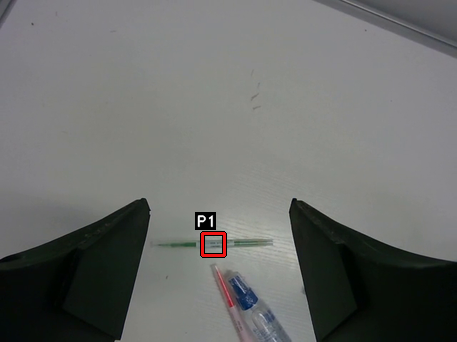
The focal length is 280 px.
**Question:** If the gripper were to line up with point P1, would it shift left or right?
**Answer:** Left.

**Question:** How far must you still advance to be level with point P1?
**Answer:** Around 7.5 centimeters.

